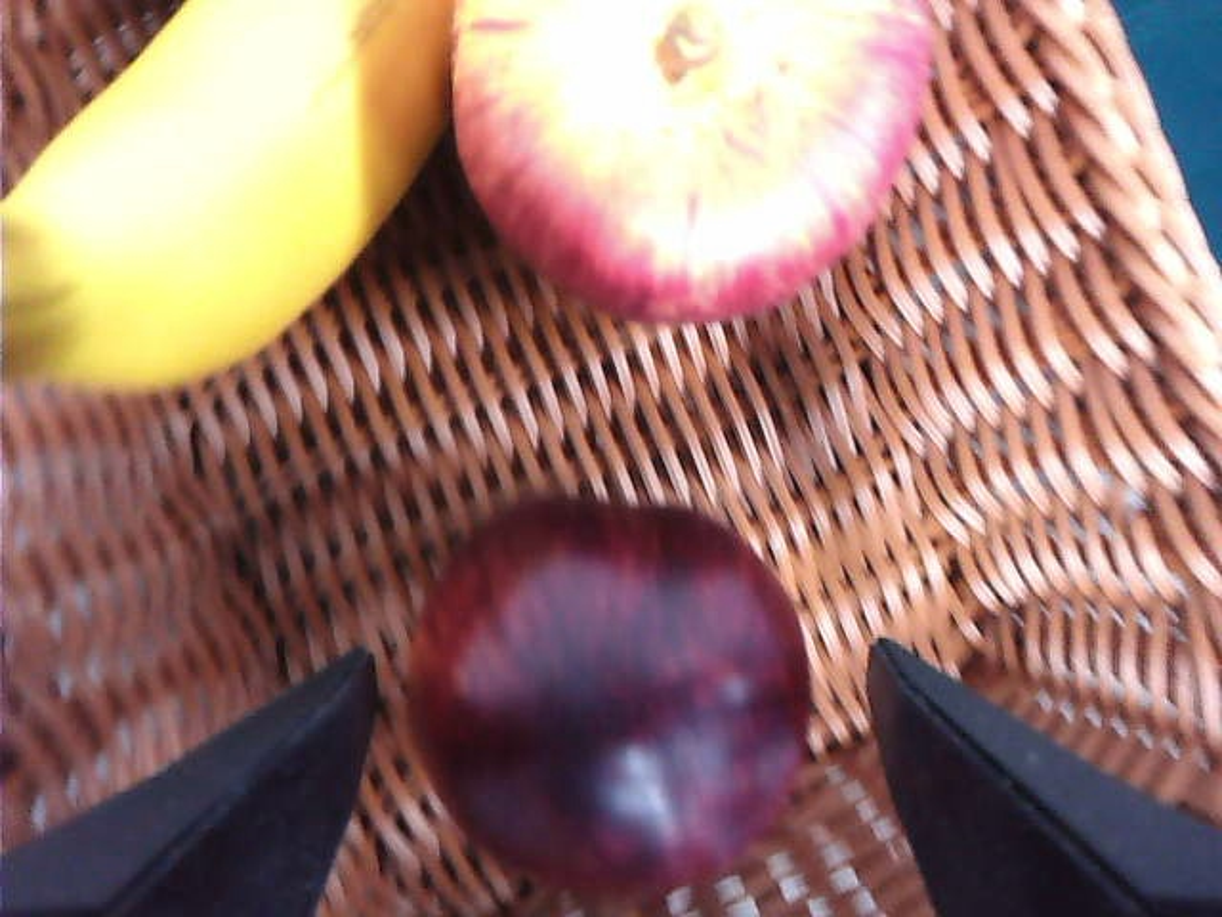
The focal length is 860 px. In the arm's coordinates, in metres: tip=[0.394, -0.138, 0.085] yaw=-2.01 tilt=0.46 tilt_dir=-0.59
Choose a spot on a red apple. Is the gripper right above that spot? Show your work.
Red apple: pixel (608, 679)
Spot straight below the gripper: (632, 668)
Gap right in the picture ~ -0.004 m
Gap up in the picture ~ 0.001 m
Picture right, in the arm's axes = (cos(yaw), sin(yaw)) = (cos(-2.01), sin(-2.01)) = (-0.425, -0.905)
Picture up, in the arm's axes = (-sin(yaw), cos(yaw)) = (0.905, -0.425)
Move = gap right * picture right + gap up * picture up = -0.004 * (-0.425, -0.905) + 0.001 * (0.905, -0.425) = (0.003, 0.003) m
Target = tip + move = (0.394, -0.138) + (0.003, 0.003) = (0.397, -0.135) m
Distance to move = sqrt(0.003**2 + 0.003**2) = 0.004 m
Lined up (within 0.02 m)? 0.004 < 0.02, so yes
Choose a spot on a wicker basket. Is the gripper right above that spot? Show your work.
Wicker basket: pixel (965, 444)
Spot straight below the gripper: (632, 668)
Gap right in the picture ~ 0.068 m
Gap up in the picture ~ 0.036 m
Picture right, in the arm's axes = (cos(yaw), sin(yaw)) = (cos(-2.01), sin(-2.01)) = (-0.425, -0.905)
Picture up, in the arm's axes = (-sin(yaw), cos(yaw)) = (0.905, -0.425)
Move = gap right * picture right + gap up * picture up = 0.068 * (-0.425, -0.905) + 0.036 * (0.905, -0.425) = (0.004, -0.077) m
Target = tip + move = (0.394, -0.138) + (0.004, -0.077) = (0.398, -0.215) m
Distance to move = sqrt(0.004**2 + (-0.077)**2) = 0.077 m
Lined up (within 0.02 m)? 0.077 >= 0.02, so no
